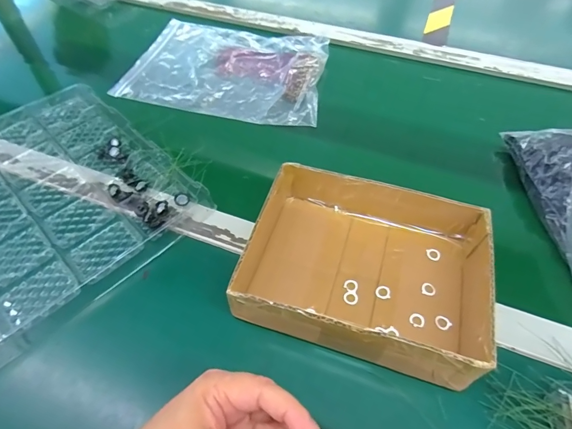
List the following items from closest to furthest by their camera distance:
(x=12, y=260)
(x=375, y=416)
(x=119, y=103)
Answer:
(x=375, y=416) < (x=12, y=260) < (x=119, y=103)

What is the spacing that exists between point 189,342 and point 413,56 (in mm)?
571

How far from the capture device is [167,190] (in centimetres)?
42.0

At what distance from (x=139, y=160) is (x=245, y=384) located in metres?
0.328

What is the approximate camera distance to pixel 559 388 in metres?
0.286

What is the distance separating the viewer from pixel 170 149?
0.440 m

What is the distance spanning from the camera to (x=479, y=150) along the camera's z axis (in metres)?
0.513

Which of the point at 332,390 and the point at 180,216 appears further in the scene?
the point at 180,216

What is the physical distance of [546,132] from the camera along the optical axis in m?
0.447

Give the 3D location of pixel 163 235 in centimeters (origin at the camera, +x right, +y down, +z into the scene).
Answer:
(-13.1, 2.3, 39.0)

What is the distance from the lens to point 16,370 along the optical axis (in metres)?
0.318

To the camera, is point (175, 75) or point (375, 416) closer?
point (375, 416)

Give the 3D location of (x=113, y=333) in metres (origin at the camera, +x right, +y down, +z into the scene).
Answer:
(-0.158, 0.109, 0.336)

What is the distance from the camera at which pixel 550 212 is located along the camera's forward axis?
0.398 meters

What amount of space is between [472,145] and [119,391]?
51.9cm

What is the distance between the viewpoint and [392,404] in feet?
0.991

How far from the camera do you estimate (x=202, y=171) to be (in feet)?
1.355

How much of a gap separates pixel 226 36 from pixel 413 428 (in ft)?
2.107

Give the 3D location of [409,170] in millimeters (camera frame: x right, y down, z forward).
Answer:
(174, -62, 519)

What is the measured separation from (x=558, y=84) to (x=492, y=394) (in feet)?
1.676

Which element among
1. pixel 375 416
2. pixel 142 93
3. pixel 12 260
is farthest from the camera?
pixel 142 93

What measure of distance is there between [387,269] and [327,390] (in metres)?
0.127

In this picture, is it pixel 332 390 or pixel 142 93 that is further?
pixel 142 93
